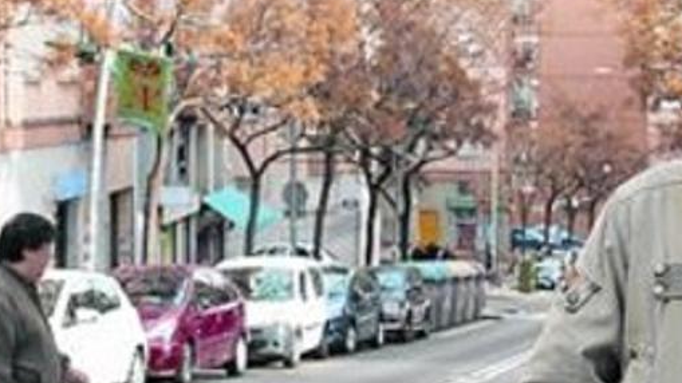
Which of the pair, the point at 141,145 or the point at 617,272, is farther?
the point at 141,145

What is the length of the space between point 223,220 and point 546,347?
5513cm

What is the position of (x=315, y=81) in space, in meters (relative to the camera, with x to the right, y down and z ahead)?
(-0.55, -2.41, 42.81)

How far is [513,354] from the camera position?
3629 cm

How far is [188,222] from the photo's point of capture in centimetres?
5365

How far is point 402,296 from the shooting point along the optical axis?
39.2 metres

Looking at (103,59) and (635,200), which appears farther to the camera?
(103,59)

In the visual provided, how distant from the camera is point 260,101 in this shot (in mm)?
42519

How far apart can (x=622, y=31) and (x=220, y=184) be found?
781 inches

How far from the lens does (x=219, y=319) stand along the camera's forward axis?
88.3 feet

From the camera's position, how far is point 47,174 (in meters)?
37.5

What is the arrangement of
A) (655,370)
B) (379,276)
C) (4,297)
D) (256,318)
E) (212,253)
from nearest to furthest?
(655,370)
(4,297)
(256,318)
(379,276)
(212,253)

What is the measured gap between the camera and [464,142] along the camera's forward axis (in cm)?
5909

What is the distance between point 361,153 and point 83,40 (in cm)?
1963

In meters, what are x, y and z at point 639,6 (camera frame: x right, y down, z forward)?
(5.95, -3.70, 38.80)

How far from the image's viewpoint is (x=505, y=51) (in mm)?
68641

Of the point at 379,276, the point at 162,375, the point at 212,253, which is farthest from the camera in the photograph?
the point at 212,253

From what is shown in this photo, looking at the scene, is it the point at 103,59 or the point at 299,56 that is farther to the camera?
the point at 299,56

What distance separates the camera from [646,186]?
3160 millimetres

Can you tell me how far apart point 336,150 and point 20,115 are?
17549 millimetres

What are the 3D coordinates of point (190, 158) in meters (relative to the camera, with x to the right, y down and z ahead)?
(-4.05, -0.89, 53.49)

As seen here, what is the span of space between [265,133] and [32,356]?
38.6 metres

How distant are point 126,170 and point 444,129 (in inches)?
462
